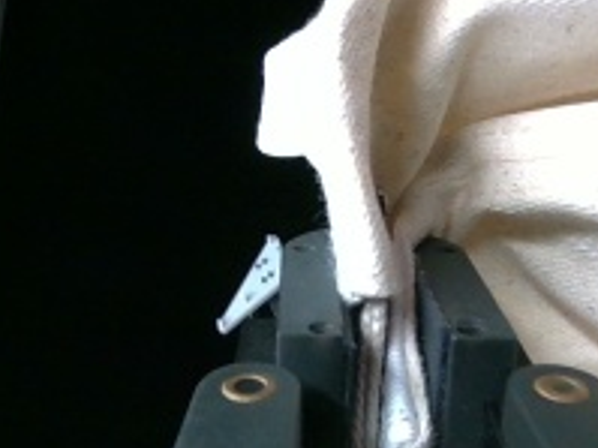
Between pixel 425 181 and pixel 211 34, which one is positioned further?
pixel 211 34

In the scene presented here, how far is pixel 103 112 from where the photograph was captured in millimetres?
1173

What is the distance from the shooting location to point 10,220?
1136 millimetres

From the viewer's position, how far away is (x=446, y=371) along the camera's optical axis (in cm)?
8.2

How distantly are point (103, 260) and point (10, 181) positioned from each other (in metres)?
0.21

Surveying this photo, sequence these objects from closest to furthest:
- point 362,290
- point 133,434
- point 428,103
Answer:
point 362,290
point 428,103
point 133,434

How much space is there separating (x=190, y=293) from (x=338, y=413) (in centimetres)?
123.7

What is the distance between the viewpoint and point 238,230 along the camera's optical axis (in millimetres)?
1315

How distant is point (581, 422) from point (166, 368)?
1298 millimetres

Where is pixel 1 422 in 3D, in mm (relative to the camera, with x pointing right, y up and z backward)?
(-541, -362, -1186)

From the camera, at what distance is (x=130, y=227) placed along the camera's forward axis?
4.027ft

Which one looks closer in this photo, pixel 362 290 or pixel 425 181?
pixel 362 290

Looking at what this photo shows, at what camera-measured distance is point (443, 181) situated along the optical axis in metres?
0.13

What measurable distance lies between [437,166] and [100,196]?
44.42 inches

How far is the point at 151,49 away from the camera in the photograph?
3.901 ft

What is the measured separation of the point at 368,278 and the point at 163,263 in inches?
47.51

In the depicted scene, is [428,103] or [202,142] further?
[202,142]

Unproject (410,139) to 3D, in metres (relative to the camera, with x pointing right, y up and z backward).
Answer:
(0.020, 0.015, -0.119)

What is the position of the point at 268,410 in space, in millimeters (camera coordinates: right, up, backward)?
(-3, -21, -72)

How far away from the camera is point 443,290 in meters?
0.09

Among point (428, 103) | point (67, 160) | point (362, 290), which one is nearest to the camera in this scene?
point (362, 290)

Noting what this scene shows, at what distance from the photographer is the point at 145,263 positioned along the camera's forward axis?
1249 mm

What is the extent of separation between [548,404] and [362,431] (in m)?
0.03
